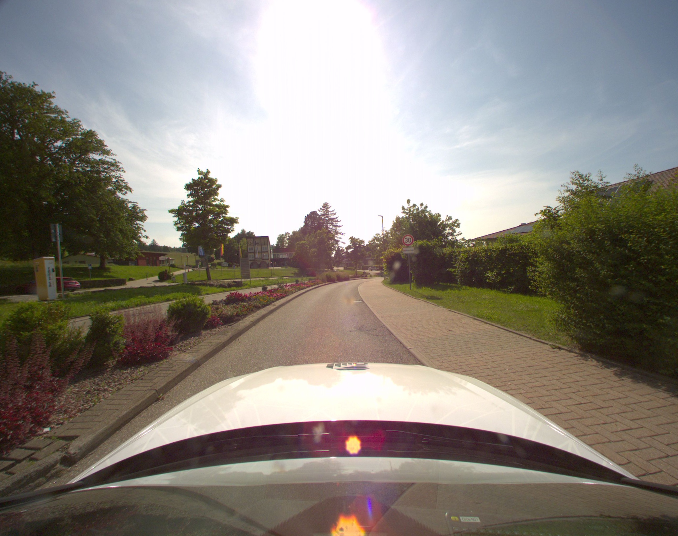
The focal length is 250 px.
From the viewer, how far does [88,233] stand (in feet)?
95.5

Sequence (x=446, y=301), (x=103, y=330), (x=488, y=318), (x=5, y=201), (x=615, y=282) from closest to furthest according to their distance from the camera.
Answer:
(x=615, y=282) → (x=103, y=330) → (x=488, y=318) → (x=446, y=301) → (x=5, y=201)

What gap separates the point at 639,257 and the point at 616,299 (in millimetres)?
756

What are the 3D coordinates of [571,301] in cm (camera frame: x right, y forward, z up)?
(335, 372, -50)

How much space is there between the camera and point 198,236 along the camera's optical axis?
70.0 feet

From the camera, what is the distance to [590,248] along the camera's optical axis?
3.37m

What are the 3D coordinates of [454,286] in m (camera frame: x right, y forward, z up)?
(6.27, 14.33, -1.13)

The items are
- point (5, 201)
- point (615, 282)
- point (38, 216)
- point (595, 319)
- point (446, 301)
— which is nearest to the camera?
point (615, 282)

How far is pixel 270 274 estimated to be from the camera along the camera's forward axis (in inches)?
2556

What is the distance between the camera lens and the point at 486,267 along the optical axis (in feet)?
42.4

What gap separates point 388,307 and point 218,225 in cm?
2100

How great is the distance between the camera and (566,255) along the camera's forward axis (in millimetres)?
3807

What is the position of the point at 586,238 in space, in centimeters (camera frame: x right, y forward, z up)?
(326, 342, 37)

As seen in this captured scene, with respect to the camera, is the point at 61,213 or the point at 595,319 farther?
the point at 61,213

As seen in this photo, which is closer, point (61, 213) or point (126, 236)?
point (61, 213)

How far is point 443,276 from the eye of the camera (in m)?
18.2

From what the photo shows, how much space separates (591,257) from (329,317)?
248 inches

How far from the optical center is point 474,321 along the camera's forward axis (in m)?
6.10

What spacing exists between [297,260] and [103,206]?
3988cm

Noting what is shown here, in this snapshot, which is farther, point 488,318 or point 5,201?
point 5,201

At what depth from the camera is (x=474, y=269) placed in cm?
1402

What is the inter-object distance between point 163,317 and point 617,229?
314 inches

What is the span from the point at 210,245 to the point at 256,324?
1872cm
